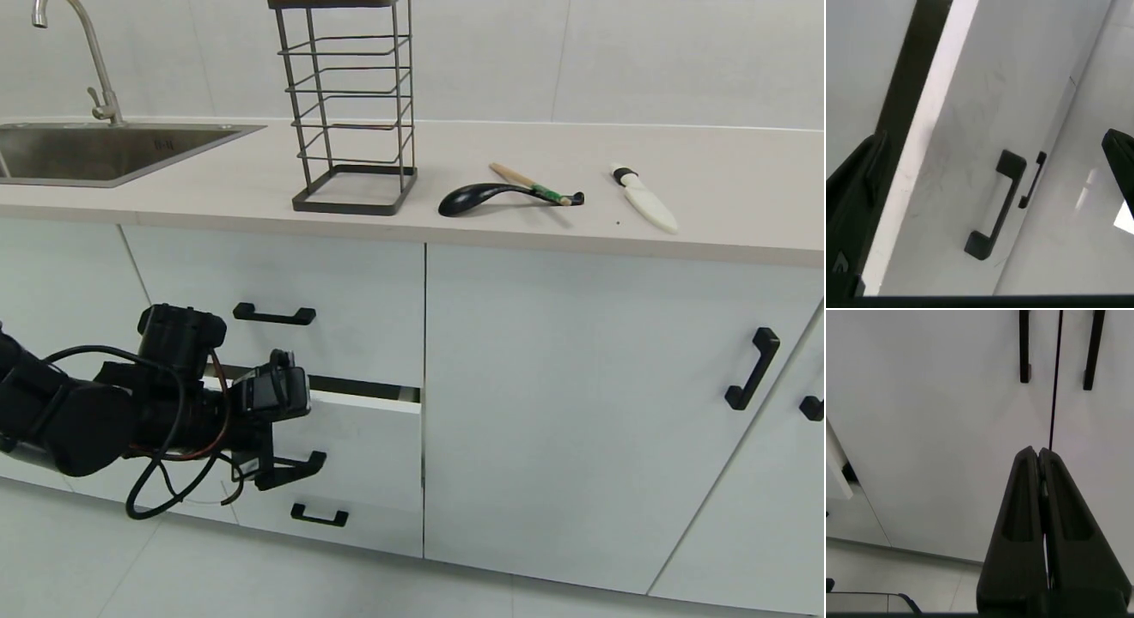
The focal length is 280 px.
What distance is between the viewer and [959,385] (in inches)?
15.87

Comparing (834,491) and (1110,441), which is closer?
(1110,441)

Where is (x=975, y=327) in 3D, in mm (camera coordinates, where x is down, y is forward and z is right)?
(-166, 345, -5)

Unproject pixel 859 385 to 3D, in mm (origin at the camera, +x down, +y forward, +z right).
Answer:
(-119, 456, -182)

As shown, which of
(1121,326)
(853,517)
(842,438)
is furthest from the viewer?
(853,517)

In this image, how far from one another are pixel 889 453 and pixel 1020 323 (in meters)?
0.340

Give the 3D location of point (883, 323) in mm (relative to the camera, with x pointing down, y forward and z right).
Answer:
(-180, 378, -121)

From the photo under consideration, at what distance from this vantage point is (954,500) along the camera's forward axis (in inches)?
22.51

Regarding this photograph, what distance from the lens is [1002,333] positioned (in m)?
0.339

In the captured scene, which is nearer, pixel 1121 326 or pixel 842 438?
pixel 1121 326

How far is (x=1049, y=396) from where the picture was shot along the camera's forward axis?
1.215 feet

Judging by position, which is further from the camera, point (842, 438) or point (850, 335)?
point (842, 438)

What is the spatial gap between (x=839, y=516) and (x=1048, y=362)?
63.2cm

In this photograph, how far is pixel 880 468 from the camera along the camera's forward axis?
57.0 cm

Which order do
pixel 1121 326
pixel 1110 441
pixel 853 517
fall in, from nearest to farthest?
pixel 1121 326 < pixel 1110 441 < pixel 853 517

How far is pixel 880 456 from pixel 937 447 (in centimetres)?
12.5

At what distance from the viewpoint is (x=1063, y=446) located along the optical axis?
41.4 centimetres

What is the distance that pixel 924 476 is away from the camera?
0.551 meters

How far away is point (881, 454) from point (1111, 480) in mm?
410

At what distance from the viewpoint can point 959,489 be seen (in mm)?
544

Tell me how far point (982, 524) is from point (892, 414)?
28.2 centimetres

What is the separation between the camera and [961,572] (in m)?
0.790

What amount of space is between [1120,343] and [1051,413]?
4.84 inches
